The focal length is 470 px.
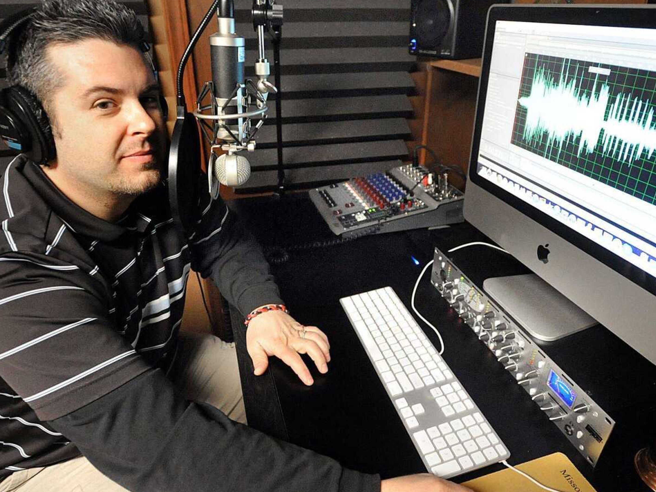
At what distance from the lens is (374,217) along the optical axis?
1273 mm

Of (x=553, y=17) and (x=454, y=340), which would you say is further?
(x=454, y=340)

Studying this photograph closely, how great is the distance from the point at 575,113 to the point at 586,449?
505mm

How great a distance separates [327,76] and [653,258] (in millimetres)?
1176

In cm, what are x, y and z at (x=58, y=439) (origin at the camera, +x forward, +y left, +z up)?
(90, 50, -36)

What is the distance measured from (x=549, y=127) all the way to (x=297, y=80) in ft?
3.10

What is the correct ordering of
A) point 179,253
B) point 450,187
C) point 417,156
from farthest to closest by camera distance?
point 417,156 > point 450,187 > point 179,253

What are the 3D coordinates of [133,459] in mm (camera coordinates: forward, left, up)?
(646, 257, -285)

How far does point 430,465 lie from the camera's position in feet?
2.12

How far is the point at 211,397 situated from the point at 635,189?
1.01 m

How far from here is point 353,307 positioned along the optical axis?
965mm

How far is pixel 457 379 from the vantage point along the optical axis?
78cm

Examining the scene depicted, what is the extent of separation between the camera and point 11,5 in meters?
1.33

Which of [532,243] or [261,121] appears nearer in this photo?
[532,243]

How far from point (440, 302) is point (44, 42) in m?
0.84

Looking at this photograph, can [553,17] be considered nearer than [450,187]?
Yes

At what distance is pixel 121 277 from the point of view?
0.89 metres

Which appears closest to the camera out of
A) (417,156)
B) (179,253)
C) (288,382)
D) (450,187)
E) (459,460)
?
(459,460)

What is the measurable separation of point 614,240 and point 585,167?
0.12 m

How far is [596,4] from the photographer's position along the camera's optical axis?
660 millimetres

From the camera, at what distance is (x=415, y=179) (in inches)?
54.5

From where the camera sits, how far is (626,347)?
763mm

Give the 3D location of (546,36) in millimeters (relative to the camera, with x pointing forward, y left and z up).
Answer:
(757, -358, 343)
